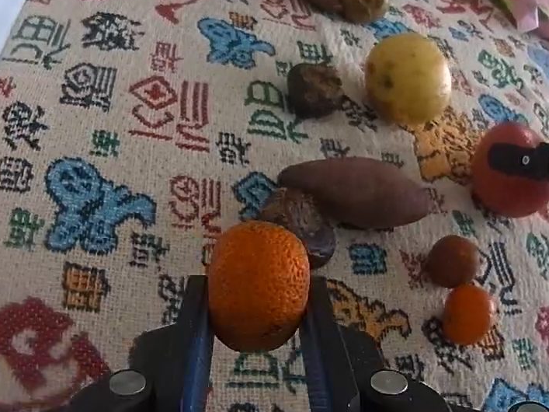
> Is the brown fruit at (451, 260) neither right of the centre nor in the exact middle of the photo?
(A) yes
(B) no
B
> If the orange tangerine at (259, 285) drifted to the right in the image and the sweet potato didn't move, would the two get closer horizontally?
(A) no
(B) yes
B
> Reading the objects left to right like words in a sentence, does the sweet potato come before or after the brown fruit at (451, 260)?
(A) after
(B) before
B
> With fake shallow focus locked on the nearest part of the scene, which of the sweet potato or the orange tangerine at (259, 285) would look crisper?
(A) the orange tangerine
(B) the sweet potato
A
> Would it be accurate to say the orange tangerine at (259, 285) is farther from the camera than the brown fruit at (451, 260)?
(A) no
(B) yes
A
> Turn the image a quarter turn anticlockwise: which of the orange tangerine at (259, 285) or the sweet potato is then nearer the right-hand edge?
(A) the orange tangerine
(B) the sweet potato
A
